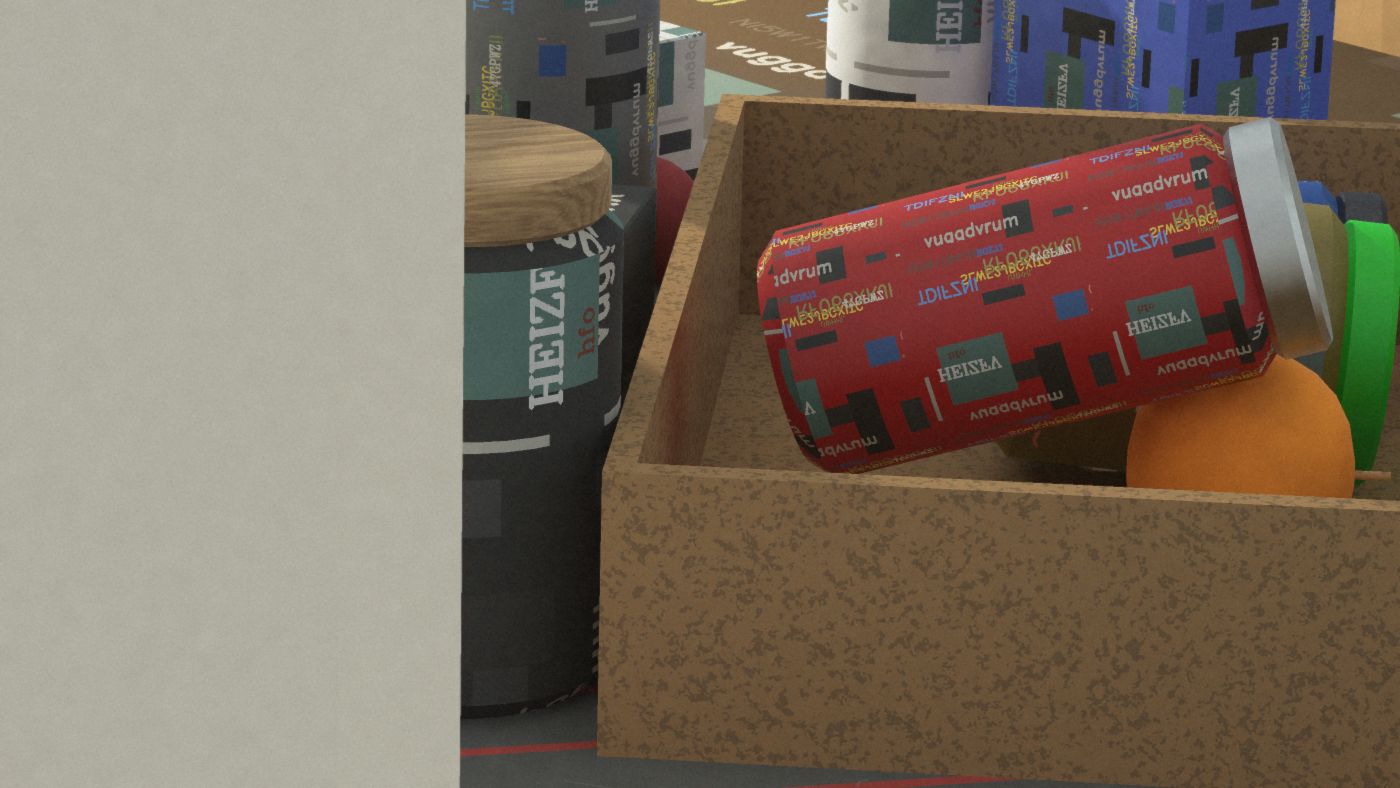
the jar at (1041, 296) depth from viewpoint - 1167 mm
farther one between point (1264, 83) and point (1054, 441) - Point (1264, 83)
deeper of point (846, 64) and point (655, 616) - Point (846, 64)
